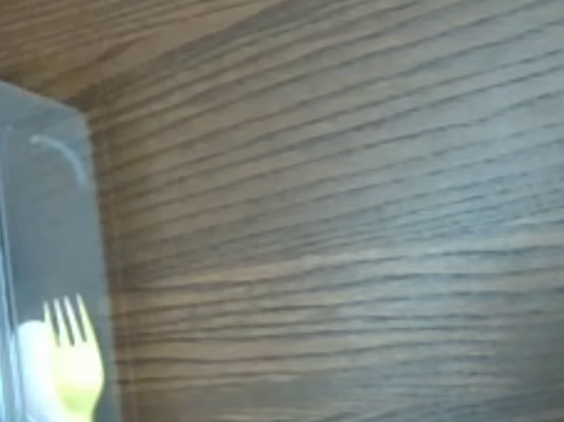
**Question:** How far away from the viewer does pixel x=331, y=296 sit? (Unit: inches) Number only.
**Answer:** 14

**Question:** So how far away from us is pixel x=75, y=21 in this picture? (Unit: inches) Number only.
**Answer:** 16

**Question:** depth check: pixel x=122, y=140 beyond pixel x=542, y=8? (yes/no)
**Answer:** yes

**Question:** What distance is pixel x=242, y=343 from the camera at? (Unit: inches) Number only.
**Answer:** 15

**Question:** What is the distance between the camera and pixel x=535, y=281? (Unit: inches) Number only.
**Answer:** 13

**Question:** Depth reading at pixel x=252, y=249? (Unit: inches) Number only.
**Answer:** 15

